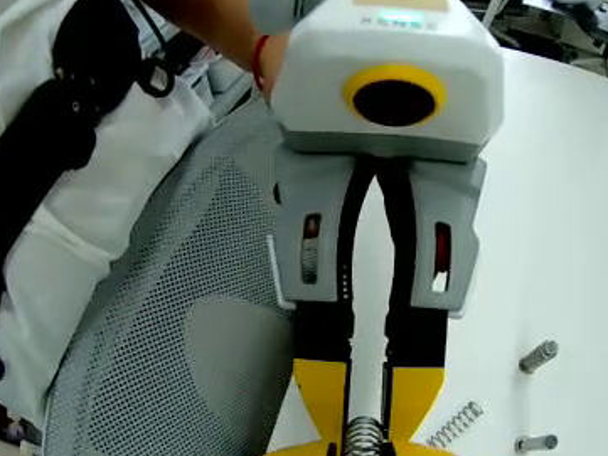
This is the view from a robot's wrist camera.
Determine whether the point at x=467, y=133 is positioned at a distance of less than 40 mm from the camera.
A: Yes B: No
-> B
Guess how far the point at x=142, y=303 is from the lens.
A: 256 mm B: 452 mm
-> A
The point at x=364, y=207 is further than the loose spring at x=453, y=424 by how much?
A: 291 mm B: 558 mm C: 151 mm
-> C
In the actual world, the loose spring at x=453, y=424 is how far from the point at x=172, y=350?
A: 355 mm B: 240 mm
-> B
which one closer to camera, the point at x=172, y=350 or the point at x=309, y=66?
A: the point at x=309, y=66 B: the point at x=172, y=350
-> A
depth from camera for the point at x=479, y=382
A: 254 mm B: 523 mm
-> A
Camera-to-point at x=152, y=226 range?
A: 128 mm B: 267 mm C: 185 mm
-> B
